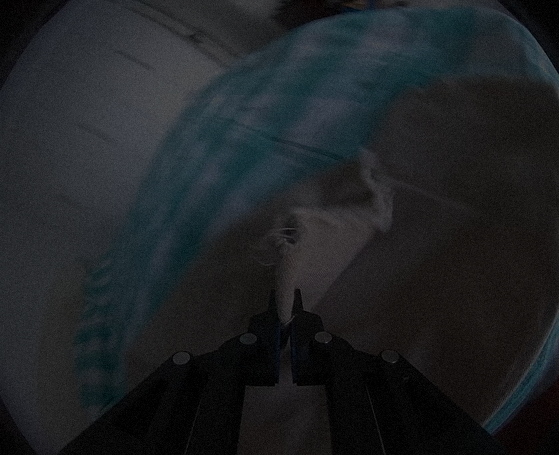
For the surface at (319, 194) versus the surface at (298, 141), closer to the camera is the surface at (319, 194).
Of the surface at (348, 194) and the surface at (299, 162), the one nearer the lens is the surface at (348, 194).
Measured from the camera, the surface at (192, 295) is 19 centimetres away.
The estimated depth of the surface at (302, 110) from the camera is 22 centimetres.
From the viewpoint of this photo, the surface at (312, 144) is 19 centimetres away.
